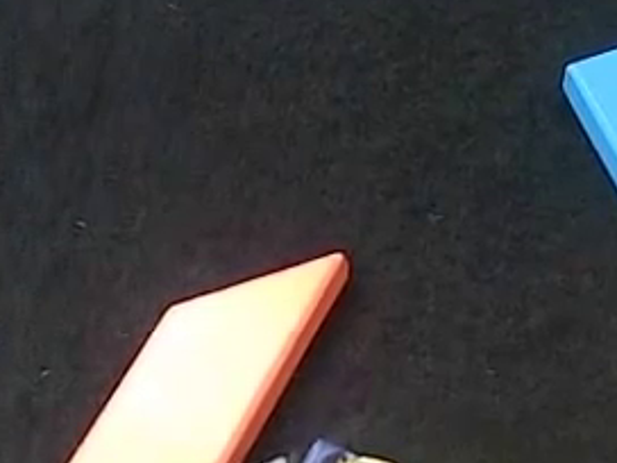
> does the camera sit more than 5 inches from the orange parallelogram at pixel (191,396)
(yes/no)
Yes
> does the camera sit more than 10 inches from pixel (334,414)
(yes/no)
No
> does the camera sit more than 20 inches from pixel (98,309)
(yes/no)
No
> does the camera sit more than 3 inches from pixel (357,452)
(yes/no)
Yes
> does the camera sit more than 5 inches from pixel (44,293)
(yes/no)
Yes
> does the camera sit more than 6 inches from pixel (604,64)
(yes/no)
Yes
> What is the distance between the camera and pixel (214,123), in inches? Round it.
9
